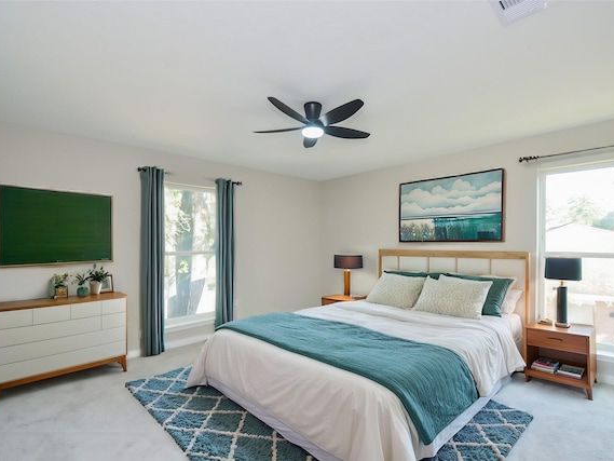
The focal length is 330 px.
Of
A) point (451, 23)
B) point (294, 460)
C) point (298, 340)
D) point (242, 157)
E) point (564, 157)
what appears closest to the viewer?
point (451, 23)

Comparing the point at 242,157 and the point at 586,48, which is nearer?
the point at 586,48

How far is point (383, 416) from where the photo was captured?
1743 mm

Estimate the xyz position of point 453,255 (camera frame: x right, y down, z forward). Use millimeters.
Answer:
(1866, 315, 4126)

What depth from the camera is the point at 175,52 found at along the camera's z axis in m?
2.06

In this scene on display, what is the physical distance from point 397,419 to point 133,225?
3.63m

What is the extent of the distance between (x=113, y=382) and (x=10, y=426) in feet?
2.70

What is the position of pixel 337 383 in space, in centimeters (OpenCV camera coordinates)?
(18, 92, 198)

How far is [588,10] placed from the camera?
162 centimetres

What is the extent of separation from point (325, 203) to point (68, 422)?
454cm

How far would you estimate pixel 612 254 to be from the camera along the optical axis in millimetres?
3117

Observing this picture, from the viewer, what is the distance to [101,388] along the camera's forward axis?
124 inches

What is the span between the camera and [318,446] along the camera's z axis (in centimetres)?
202

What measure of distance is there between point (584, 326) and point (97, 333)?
190 inches

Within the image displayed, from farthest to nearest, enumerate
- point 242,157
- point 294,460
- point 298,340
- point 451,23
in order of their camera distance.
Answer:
point 242,157
point 298,340
point 294,460
point 451,23

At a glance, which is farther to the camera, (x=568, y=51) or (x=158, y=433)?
(x=158, y=433)

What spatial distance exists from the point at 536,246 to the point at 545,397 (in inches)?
59.8

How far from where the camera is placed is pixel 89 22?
5.89 feet

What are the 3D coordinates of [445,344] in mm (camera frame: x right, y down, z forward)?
(1026, 848, 2412)

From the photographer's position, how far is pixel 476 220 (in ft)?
13.0

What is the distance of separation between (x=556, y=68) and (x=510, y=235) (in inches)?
80.2

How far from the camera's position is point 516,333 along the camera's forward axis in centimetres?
332

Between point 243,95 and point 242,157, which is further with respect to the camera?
point 242,157
